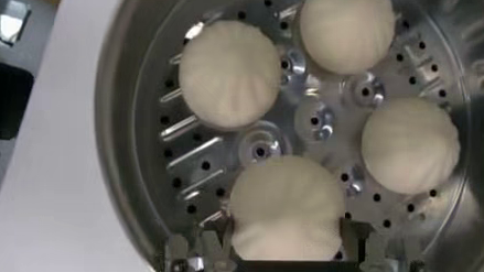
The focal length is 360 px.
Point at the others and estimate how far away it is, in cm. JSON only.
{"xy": [229, 72], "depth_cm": 24.8}
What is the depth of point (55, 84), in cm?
40.7
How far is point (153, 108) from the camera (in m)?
0.268
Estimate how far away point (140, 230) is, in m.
0.240
